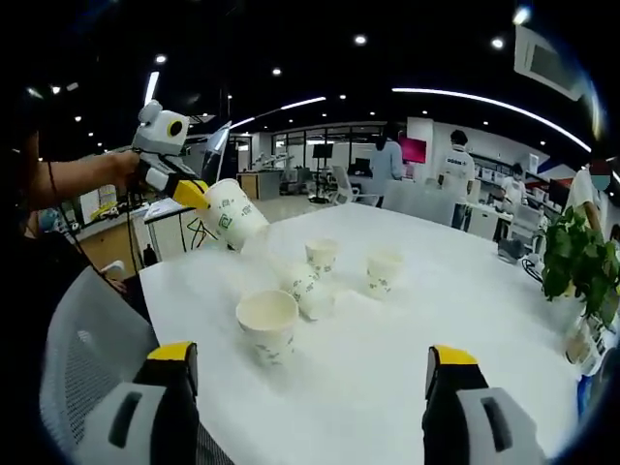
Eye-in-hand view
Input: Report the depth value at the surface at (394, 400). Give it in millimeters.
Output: Around 190 millimeters.
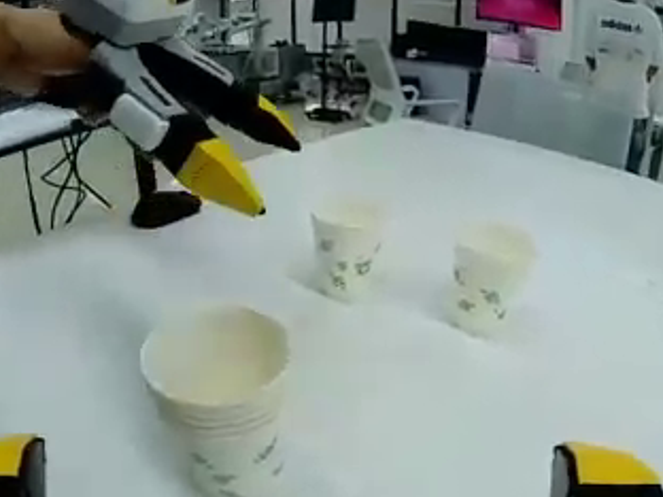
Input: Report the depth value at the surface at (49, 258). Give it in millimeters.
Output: Around 484 millimeters.
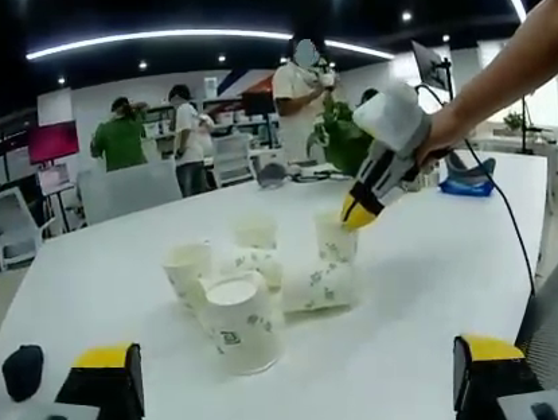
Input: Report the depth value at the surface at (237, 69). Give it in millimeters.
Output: Around 5878 millimeters.
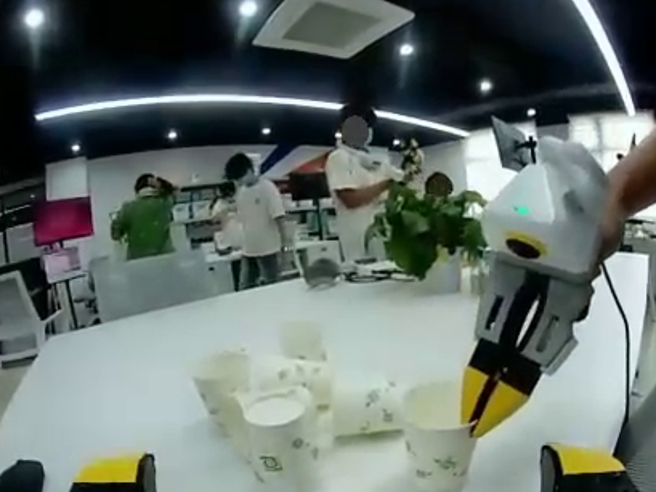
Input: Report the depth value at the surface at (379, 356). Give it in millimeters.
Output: Around 536 millimeters.
